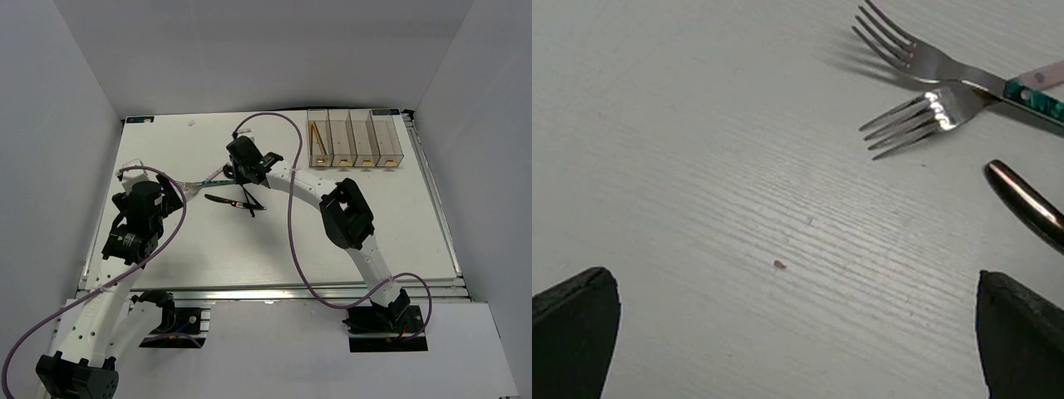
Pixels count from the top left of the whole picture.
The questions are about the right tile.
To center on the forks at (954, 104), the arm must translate right.
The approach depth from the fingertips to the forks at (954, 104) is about 20 cm.
